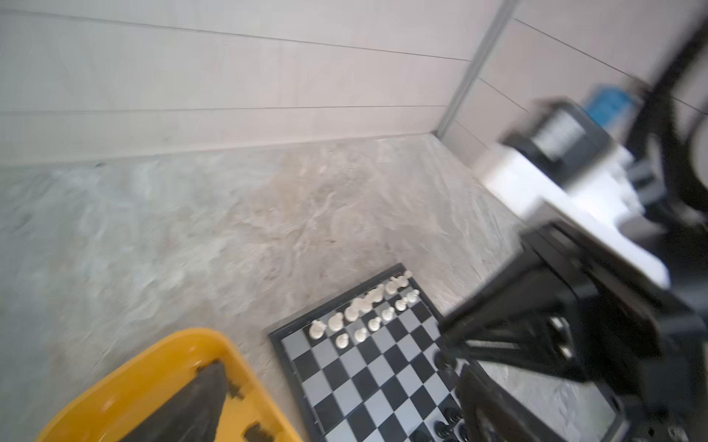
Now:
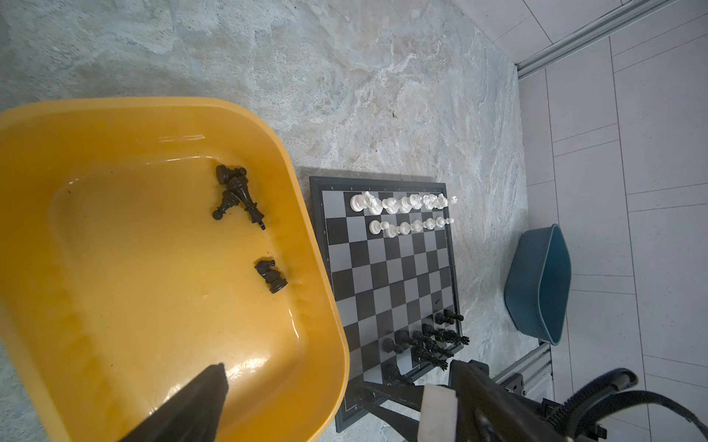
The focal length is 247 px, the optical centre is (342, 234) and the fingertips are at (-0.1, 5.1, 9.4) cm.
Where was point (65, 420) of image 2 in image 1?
out of view
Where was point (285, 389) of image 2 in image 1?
out of view
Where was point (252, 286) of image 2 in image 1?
out of view
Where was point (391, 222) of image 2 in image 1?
[358, 327]
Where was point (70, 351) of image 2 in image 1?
out of view
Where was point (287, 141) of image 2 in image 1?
[248, 316]
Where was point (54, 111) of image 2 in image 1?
[75, 405]
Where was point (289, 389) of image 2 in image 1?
out of view
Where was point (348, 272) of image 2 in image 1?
[330, 398]
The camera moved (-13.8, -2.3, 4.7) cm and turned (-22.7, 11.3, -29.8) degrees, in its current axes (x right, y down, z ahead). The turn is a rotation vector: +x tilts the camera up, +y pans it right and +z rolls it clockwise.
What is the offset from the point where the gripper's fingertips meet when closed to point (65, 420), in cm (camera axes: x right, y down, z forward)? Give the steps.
In image 1: out of view, so can't triangulate
Estimated depth ~ 11.8 cm
Right of the camera ~ -13.3 cm
Down from the camera ~ 8.3 cm
From the fingertips = (right, down, depth) - fingertips = (-13.3, 8.3, 11.8) - (-0.1, 5.1, 9.4) = (-13.2, 3.2, 2.4) cm
Between the fingers? no
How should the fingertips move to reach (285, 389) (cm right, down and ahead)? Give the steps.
In image 1: out of view, so can't triangulate
Estimated depth ~ 23.4 cm
Right of the camera ~ -5.3 cm
Down from the camera ~ 13.6 cm
From the fingertips = (right, down, depth) - fingertips = (-5.3, 13.6, 23.4) - (-0.1, 5.1, 9.4) = (-5.2, 8.5, 14.0) cm
Between the fingers? no
